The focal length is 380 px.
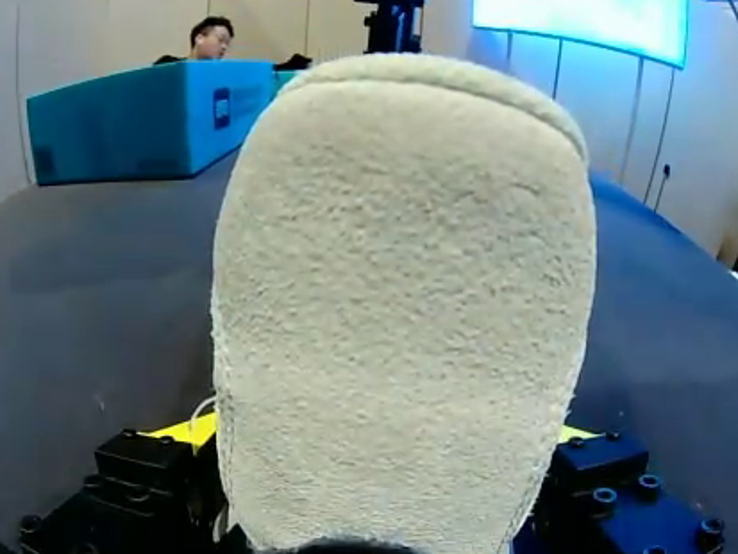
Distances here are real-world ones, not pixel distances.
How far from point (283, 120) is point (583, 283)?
0.167 feet

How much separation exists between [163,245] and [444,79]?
0.876ft

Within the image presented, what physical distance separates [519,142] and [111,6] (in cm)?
280.3

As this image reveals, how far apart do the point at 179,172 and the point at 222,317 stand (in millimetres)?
419

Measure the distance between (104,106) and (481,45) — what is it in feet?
6.558

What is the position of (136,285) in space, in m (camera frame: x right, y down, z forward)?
(-0.149, 0.006, 0.210)

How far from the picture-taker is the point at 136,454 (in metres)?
0.059

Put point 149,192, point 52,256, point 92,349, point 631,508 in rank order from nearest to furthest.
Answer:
point 631,508
point 92,349
point 52,256
point 149,192

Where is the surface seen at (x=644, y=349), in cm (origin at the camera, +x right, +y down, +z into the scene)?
(16.9, 4.5, 18.5)

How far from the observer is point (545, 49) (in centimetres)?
171.5

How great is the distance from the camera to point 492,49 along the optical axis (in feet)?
5.636

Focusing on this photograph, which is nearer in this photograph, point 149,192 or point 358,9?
point 149,192

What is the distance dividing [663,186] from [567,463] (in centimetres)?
267.8

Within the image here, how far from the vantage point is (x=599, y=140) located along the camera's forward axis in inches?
72.00

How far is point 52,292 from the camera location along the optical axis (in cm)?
19.3

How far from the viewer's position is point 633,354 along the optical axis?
0.595 feet

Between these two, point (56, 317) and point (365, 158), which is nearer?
point (365, 158)

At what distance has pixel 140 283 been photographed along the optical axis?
0.213 m

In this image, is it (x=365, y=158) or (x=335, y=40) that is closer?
(x=365, y=158)

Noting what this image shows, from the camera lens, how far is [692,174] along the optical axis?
5.700 ft

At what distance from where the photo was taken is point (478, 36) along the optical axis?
1725 mm

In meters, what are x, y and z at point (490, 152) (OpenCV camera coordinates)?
(0.016, -0.017, 0.047)

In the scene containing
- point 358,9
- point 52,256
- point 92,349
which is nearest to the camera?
point 92,349
